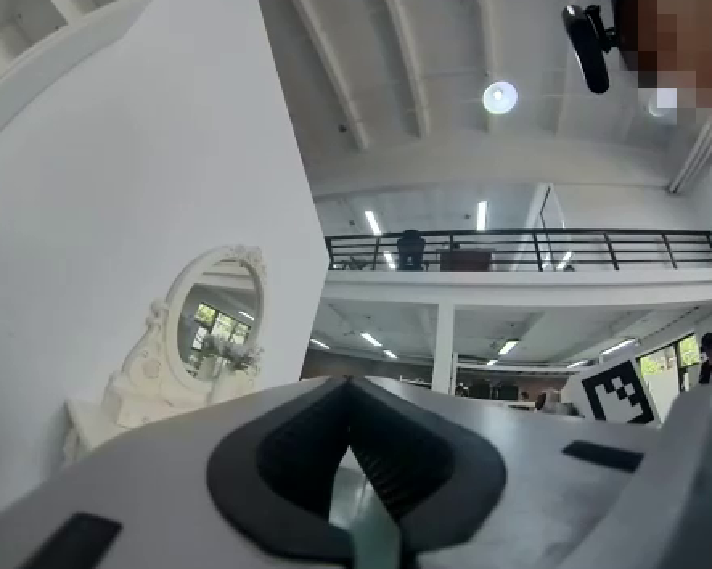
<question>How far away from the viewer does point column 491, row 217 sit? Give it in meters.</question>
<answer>From the lens, point column 491, row 217 is about 5.587 m away.</answer>
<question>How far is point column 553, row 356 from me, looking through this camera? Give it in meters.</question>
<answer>Point column 553, row 356 sits 4.709 m from the camera.</answer>
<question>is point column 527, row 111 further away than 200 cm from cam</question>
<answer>Yep.</answer>
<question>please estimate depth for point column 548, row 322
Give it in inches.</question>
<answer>Relative to the camera, point column 548, row 322 sits at a depth of 130.8 in.</answer>
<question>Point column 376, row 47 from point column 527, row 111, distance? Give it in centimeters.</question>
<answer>The estimated distance from point column 527, row 111 to point column 376, row 47 is 329.5 cm.</answer>
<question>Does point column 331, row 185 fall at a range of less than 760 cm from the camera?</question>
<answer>Yep.</answer>
